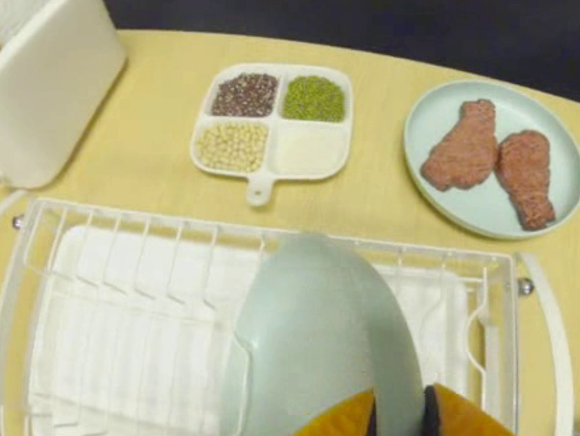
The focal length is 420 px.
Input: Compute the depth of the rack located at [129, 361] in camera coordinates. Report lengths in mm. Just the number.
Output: 319
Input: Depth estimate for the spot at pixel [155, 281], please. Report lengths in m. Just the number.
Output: 0.354
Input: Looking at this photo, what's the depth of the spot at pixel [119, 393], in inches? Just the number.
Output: 12.0
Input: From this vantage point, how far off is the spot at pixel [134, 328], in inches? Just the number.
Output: 13.1
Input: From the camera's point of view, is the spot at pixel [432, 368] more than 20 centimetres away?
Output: Yes.
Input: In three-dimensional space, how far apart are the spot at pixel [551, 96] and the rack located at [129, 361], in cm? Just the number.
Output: 61.9
